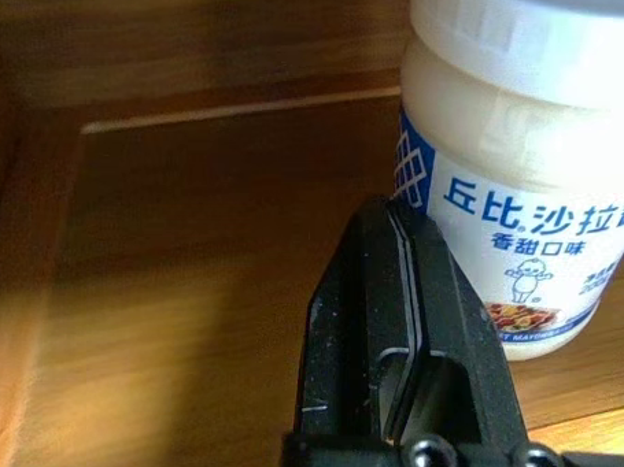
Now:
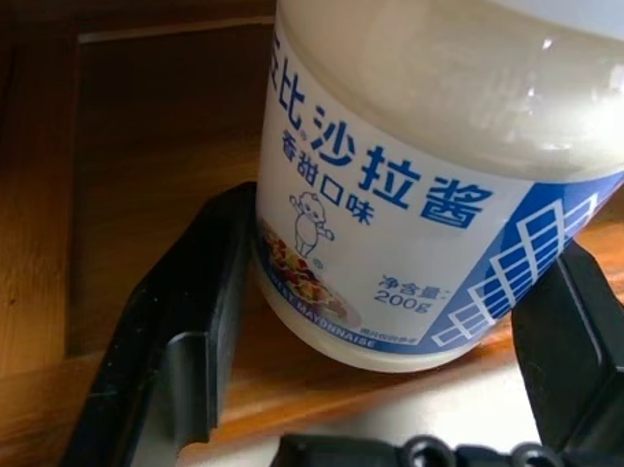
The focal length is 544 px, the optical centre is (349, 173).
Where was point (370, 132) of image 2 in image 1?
moved
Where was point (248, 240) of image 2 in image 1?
on the gripper
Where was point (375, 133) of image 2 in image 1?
moved
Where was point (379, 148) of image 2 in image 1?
moved
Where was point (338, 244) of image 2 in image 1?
moved
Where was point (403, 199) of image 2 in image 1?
moved
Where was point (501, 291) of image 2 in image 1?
on the gripper
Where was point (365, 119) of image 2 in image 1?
moved
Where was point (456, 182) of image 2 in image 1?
moved
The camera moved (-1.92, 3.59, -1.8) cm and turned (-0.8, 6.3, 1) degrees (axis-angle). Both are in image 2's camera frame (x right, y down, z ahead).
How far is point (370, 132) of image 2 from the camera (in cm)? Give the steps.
Same point in image 1: it moved, so can't triangulate
Depth by eye ≈ 6.1 cm
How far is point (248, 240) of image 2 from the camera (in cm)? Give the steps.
Same point in image 1: it moves with the camera, so can't triangulate
Depth by eye ≈ 9.2 cm
